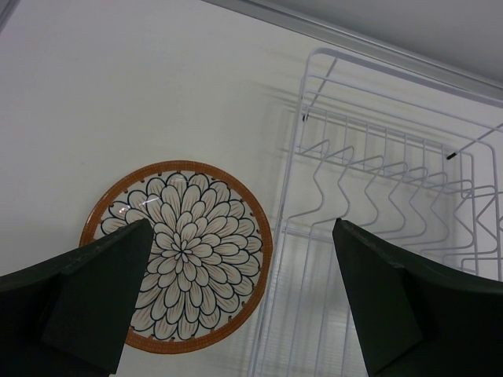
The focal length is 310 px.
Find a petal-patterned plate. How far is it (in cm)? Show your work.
Pixel: (203, 286)
Opposite edges: (144, 168), (223, 338)
Apparent span = √((223 − 144)² + (338 − 168)²) = 187 px
Real span ≈ 20.5 cm
Depth = focal length × real span ÷ apparent span = 310 × 20.5 ÷ 187 = 34.0 cm
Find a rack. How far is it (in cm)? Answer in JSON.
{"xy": [391, 153], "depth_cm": 45.6}
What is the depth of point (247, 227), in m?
0.370
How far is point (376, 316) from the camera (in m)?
0.098
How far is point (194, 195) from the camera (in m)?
0.373
